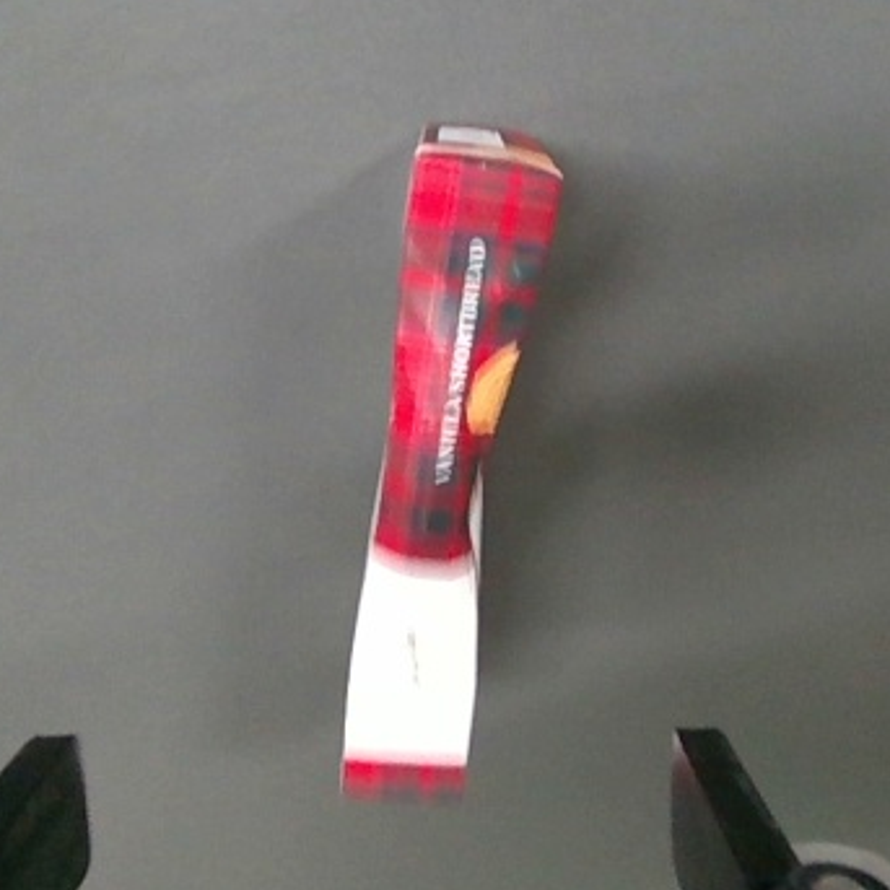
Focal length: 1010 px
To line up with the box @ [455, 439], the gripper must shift right.
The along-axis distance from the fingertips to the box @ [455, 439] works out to 14.2 cm.
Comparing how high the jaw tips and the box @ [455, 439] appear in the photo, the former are lower.
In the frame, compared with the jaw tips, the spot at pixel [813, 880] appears lower.
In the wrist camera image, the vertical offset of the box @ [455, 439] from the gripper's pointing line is 2.2 cm up.
